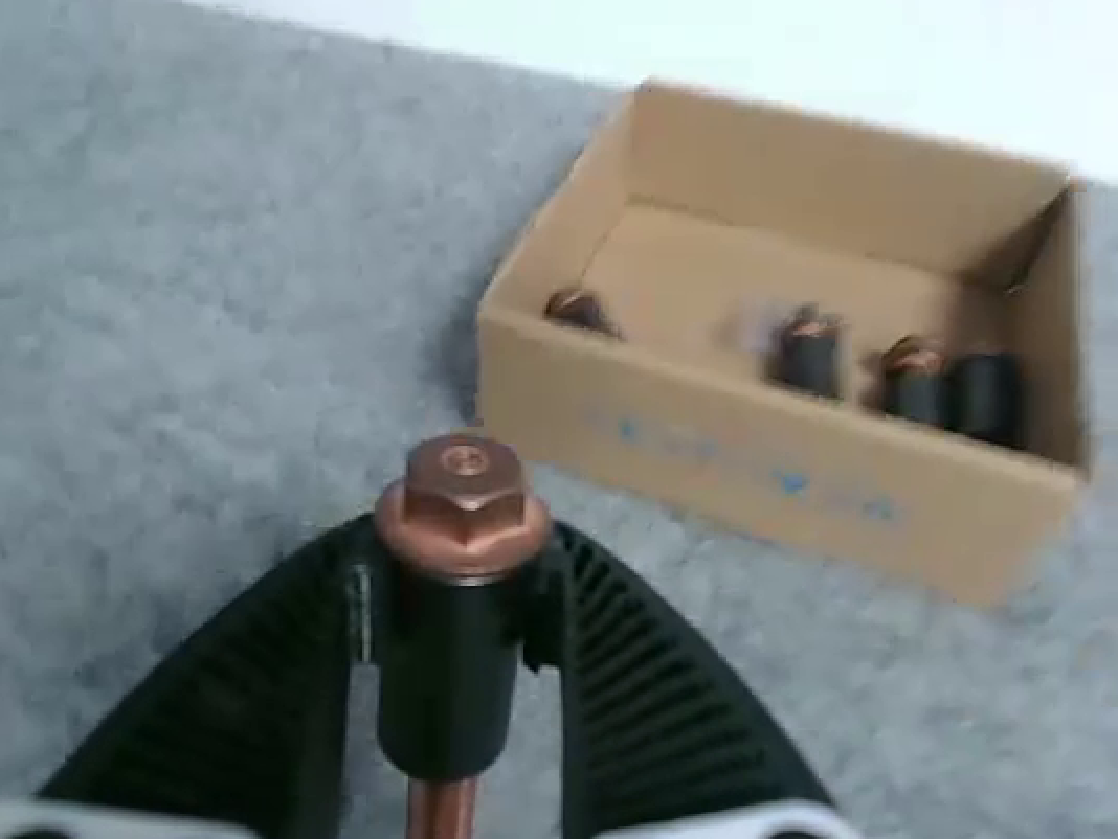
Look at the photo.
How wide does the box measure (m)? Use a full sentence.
The breadth of the box is about 0.151 m.
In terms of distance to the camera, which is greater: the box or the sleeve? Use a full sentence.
Of the box and the sleeve, the one sitting further away is the box.
